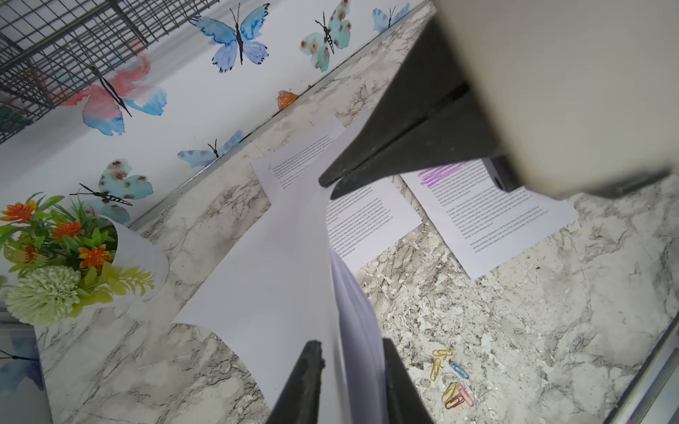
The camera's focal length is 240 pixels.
Looking down from my wrist, is the pink paperclip at <463, 392> off to my left? (Y/N) N
How far ahead along the tool axis is the potted plant from the TCP? Tell me briefly. Roughly 0.195 metres ahead of the tips.
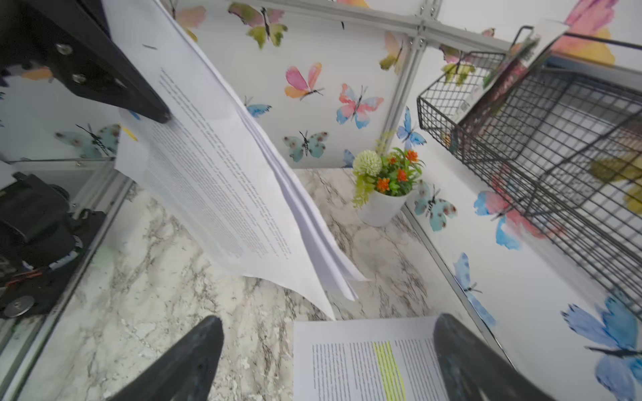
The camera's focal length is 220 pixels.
Looking down from my wrist, is the potted plant off to my left? (Y/N) N
How far ahead along the tool axis is the potted plant from the TCP? Tell me briefly. Roughly 0.407 metres ahead of the tips.
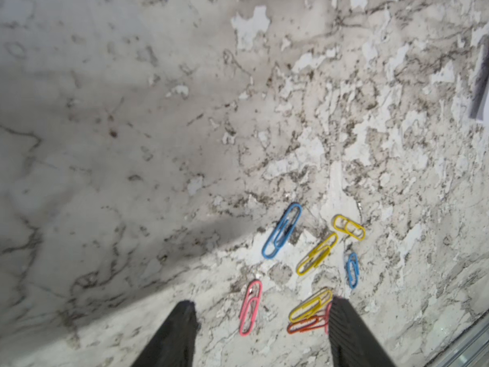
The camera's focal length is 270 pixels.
How far ahead along the tool axis is the pink paperclip at <251, 299> from the TCP? Tell me briefly. Roughly 0.022 metres ahead of the tips.
